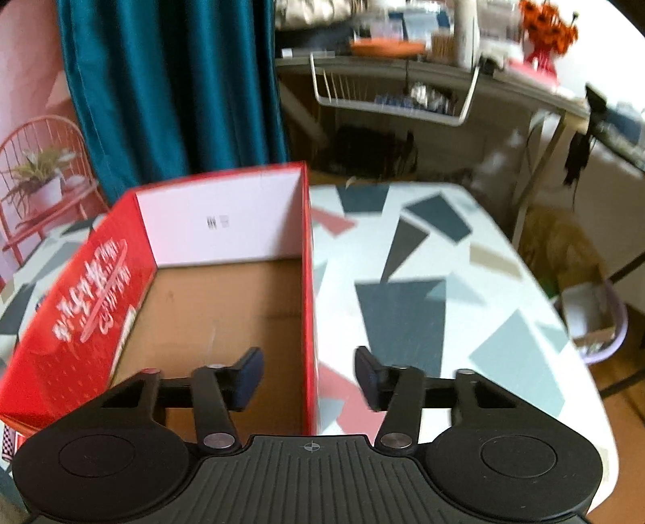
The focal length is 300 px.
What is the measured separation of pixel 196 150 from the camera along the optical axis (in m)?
0.57

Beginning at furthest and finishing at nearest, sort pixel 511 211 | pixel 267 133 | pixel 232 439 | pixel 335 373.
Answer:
pixel 511 211, pixel 267 133, pixel 335 373, pixel 232 439

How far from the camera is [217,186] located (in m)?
0.33

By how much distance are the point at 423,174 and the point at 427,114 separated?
561 mm

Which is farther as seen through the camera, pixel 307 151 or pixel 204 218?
pixel 307 151

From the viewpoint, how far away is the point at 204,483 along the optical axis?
0.04m

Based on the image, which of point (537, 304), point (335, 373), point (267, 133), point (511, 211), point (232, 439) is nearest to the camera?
point (232, 439)

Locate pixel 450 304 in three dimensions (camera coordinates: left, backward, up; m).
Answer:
(-0.167, -0.325, -0.023)

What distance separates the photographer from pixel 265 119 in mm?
654

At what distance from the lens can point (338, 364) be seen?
28.1 centimetres

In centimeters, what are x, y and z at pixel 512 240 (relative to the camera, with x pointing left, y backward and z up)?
(-62.1, -75.6, 13.2)

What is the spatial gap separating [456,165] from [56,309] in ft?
3.91

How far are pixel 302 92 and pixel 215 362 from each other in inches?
34.25

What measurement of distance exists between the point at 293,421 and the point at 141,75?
1.928 ft

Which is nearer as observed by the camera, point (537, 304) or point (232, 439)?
point (232, 439)

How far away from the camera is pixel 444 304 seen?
325mm

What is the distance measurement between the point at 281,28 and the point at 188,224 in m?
0.61

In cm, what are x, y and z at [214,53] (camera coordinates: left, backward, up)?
(17.9, -42.8, 43.8)

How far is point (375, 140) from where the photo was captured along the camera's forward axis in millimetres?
931

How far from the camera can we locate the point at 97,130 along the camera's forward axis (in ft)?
1.44

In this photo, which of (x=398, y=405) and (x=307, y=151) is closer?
(x=398, y=405)

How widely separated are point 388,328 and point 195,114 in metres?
0.54

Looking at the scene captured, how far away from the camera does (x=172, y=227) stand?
0.35 metres
